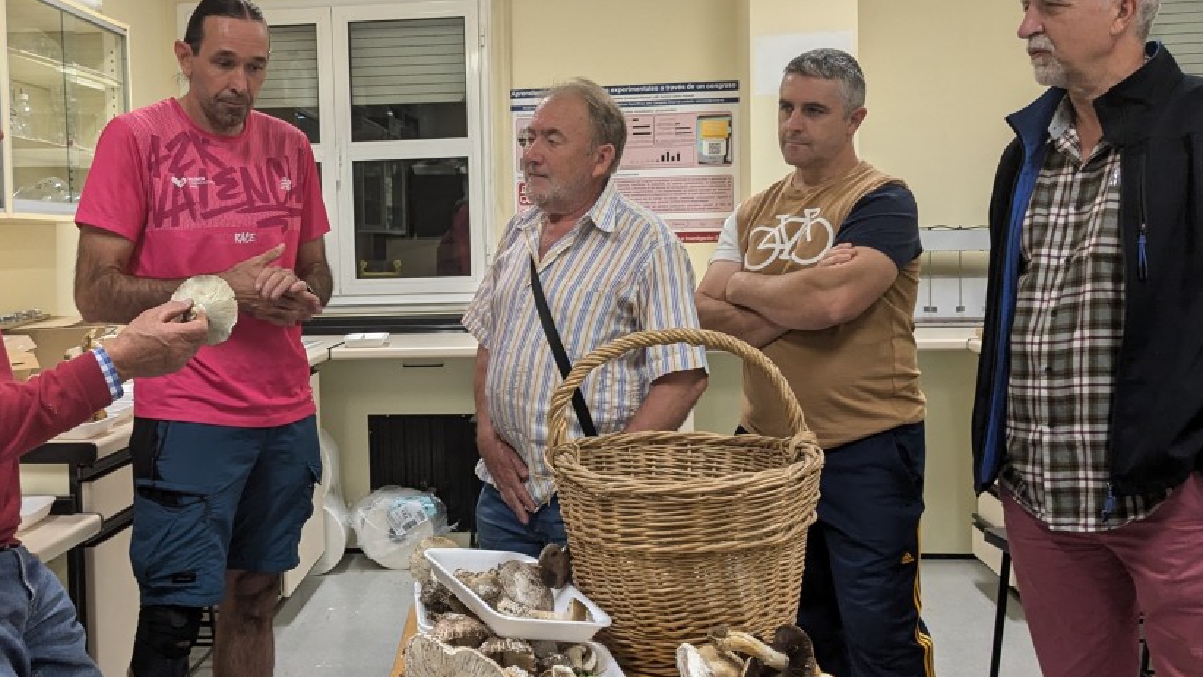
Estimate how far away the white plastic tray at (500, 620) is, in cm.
115.6
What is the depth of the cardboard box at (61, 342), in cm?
303.1
